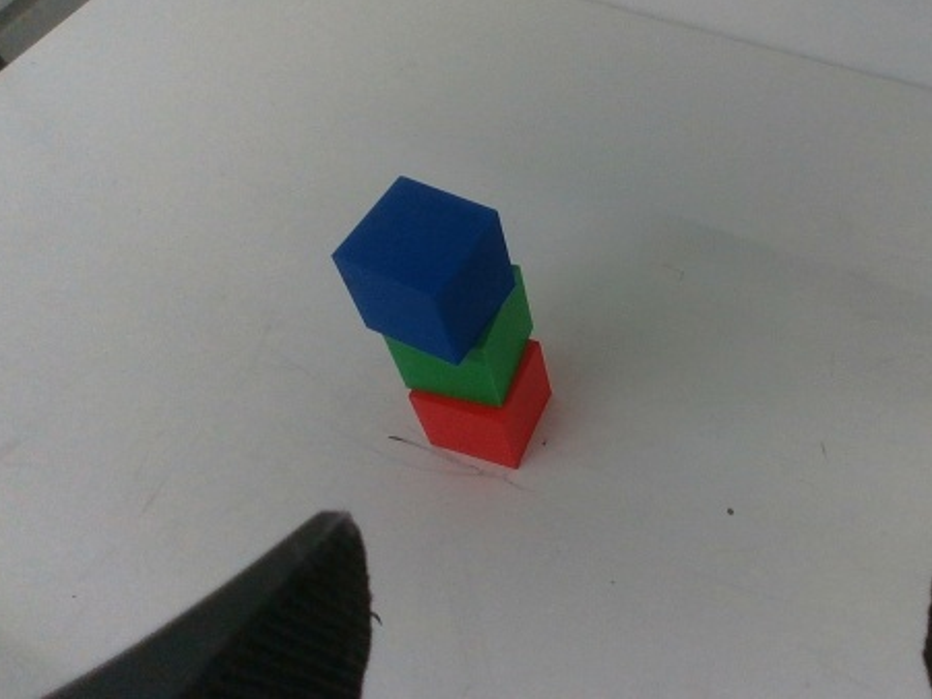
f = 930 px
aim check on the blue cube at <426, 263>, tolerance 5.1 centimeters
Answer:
No
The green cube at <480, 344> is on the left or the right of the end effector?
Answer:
Left
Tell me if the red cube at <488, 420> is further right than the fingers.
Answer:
No
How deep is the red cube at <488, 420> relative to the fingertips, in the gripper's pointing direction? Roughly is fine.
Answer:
12 inches
